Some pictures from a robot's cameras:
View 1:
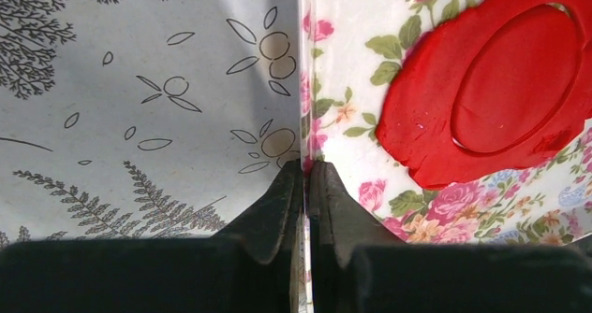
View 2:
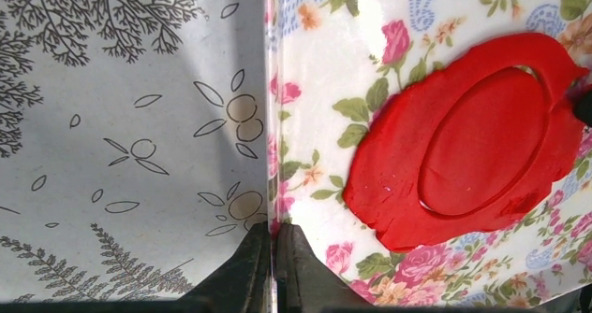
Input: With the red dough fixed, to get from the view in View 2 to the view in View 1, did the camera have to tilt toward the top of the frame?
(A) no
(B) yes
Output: A
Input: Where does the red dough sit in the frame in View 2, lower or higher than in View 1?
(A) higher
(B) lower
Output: B
